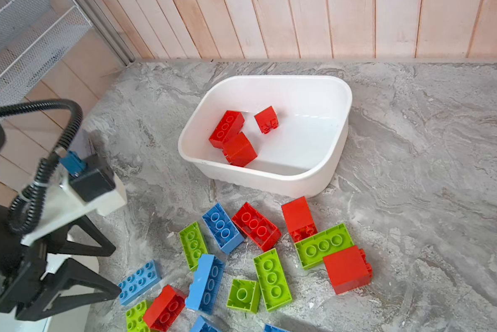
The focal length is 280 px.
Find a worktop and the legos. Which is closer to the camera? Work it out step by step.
Worktop: at (490, 219), depth ≈ 29.3 cm
Legos: at (274, 278), depth ≈ 33.6 cm
Compare the depths: 29.3 < 33.6
Closer: worktop
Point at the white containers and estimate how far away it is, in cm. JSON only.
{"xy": [272, 182], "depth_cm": 35.6}
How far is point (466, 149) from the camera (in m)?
0.34
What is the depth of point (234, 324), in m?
0.34
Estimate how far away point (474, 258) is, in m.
0.28
